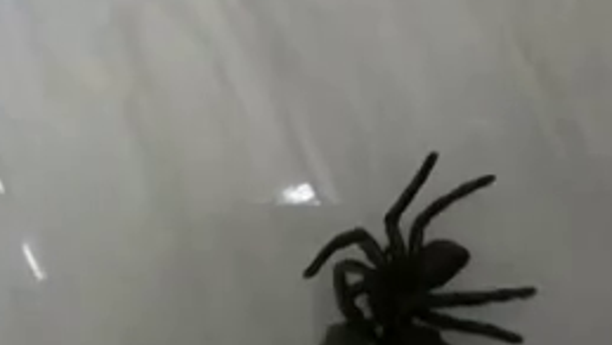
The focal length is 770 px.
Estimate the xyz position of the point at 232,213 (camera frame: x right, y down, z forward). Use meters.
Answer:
(-0.009, 0.005, 0.091)

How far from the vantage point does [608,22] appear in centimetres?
9.5

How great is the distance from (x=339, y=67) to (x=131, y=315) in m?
0.04

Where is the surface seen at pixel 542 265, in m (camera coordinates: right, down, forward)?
(0.029, 0.011, 0.092)

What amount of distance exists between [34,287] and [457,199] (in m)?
0.05

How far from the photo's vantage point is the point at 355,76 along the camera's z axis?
0.09m

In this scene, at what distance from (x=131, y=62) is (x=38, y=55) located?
0.42 inches

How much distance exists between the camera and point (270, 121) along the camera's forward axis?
0.302 feet

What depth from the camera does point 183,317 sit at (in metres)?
0.09

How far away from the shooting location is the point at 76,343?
0.09 meters

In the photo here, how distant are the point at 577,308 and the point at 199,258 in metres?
0.05

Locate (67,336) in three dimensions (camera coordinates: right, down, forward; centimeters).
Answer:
(-2.8, 1.9, 8.8)

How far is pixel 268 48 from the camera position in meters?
0.09

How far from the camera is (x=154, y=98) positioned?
0.09 m

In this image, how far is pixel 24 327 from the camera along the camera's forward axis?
0.09 m

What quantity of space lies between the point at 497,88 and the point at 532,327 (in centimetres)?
2.9

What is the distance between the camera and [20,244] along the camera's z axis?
0.09m
